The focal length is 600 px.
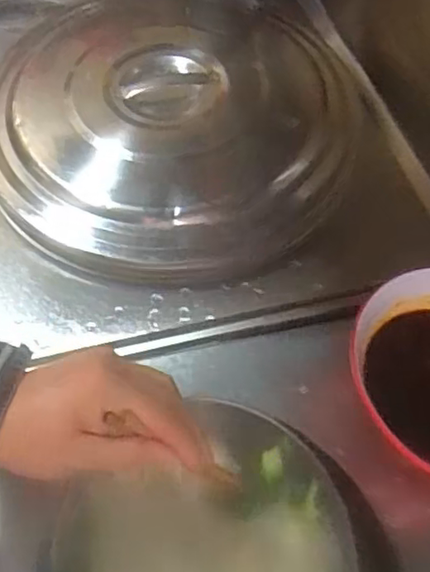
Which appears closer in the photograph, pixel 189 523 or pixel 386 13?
pixel 189 523

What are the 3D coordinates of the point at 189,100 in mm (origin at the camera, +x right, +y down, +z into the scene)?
(-30, -223, 696)

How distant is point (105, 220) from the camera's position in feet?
2.043

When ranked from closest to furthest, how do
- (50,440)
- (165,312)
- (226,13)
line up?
1. (50,440)
2. (165,312)
3. (226,13)

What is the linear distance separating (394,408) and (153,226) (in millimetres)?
279

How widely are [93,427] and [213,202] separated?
326 mm

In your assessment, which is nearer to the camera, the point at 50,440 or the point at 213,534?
the point at 50,440

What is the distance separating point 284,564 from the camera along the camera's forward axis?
18.81 inches

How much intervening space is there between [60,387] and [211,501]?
192 mm

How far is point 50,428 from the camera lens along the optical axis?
361 mm

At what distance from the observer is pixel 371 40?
2.812 feet

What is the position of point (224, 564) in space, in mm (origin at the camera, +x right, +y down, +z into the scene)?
(4, 200, 479)

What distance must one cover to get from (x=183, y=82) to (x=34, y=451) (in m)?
0.484

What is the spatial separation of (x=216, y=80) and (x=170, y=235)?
214 mm

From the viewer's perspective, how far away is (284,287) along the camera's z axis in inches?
25.68

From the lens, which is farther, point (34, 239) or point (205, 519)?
point (34, 239)

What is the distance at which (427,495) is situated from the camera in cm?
64.4

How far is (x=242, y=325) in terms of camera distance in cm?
61.5

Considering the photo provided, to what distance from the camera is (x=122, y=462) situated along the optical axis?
1.239ft

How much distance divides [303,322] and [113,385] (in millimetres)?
292

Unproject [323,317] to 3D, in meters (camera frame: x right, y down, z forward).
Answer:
(0.106, 0.028, 0.624)

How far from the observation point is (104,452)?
372 mm

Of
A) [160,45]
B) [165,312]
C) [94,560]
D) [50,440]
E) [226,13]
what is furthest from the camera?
[226,13]
